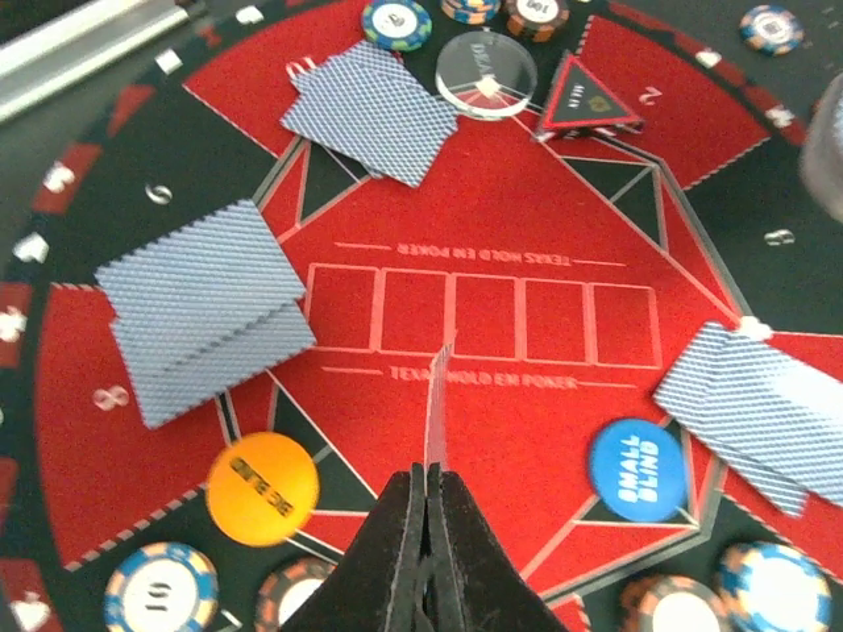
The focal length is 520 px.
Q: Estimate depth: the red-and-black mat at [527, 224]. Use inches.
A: roughly 11.4 inches
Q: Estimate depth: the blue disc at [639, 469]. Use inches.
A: roughly 9.7 inches
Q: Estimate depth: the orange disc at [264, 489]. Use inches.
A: roughly 9.1 inches
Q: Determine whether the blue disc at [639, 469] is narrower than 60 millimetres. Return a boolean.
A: true
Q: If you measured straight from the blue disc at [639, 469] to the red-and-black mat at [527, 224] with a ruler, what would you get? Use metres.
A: roughly 0.139 metres
